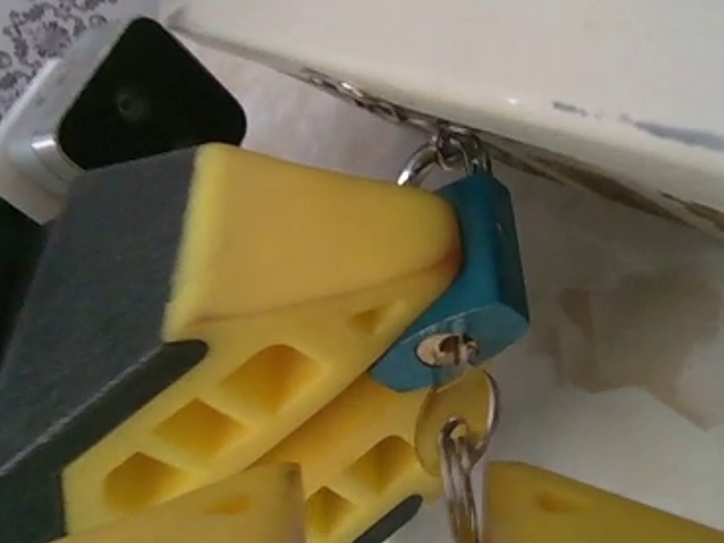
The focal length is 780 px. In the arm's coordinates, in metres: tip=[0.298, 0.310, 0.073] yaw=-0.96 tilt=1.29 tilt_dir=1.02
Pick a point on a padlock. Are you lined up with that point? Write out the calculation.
Padlock: pixel (478, 318)
Spot straight below the gripper: (443, 511)
Error right in the picture ≈ 0.012 m
Error up in the picture ≈ 0.021 m
Picture right, in the arm's axes = (cos(yaw), sin(yaw)) = (cos(-0.96), sin(-0.96)) = (0.574, -0.819)
Picture up, in the arm's axes = (-sin(yaw), cos(yaw)) = (0.819, 0.574)
Move = error right * picture right + error up * picture up = 0.012 * (0.574, -0.819) + 0.021 * (0.819, 0.574) = (0.024, 0.002) m
Goal = tip + move = (0.298, 0.310) + (0.024, 0.002) = (0.322, 0.312) m
Length of the move = sqrt(0.024^2 + 0.002^2) = 0.024 m
Lined up (within 0.02 m)? 0.024 >= 0.02, so no
